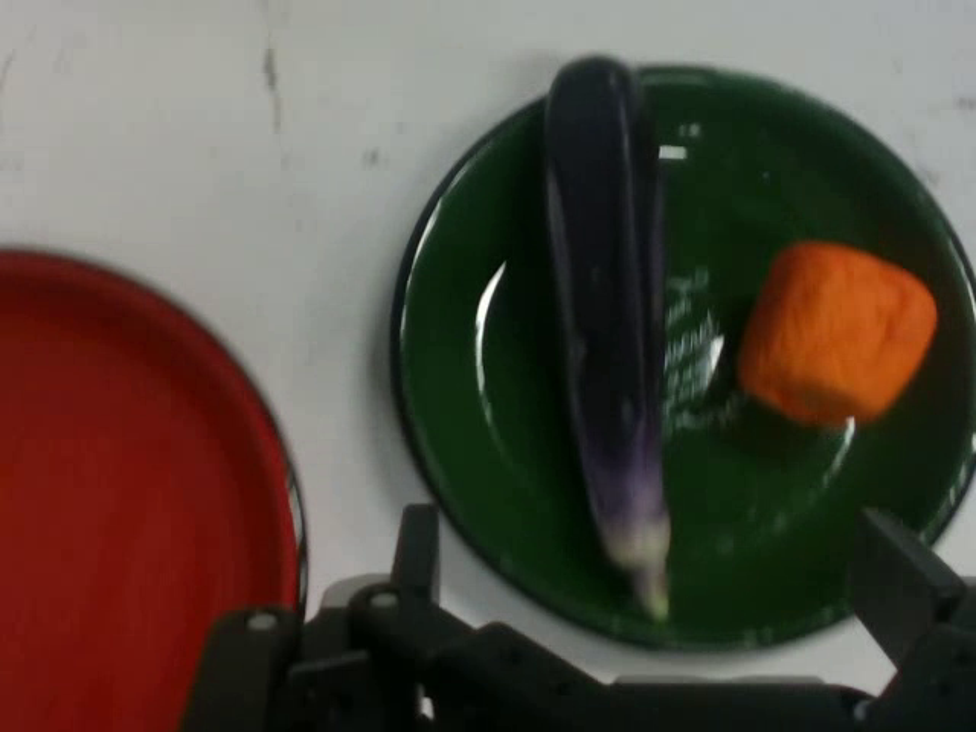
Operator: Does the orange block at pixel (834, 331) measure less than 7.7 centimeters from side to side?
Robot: yes
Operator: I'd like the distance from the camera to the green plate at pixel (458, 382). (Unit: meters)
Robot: Approximately 0.356 meters.
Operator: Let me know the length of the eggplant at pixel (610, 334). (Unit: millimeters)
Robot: Maybe 180 millimeters.
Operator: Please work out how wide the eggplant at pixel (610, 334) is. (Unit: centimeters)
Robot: Probably around 3.5 centimeters.
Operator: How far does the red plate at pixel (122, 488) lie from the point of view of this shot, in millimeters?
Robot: 349 millimeters from the camera.
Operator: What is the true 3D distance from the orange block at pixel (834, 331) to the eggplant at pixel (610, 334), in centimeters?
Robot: approx 7.5 centimeters
